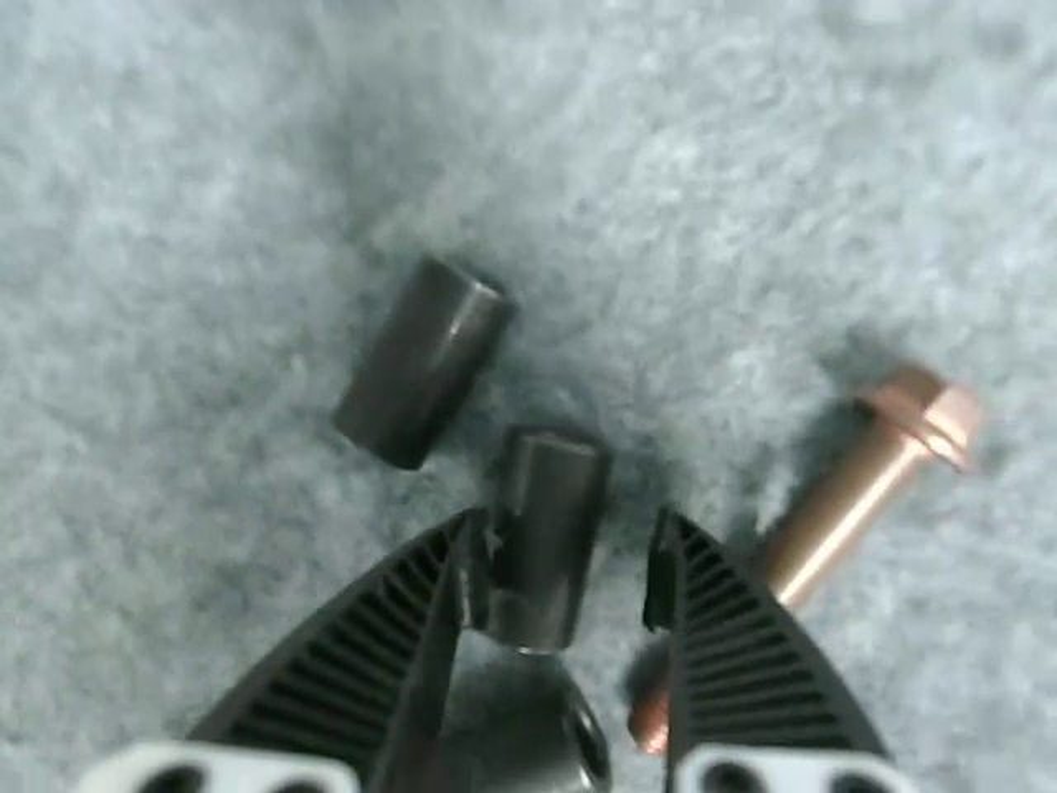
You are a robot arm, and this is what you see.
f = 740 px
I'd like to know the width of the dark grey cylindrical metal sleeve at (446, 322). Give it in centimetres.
1.8 centimetres
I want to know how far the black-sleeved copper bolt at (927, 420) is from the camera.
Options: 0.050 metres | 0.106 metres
0.106 metres
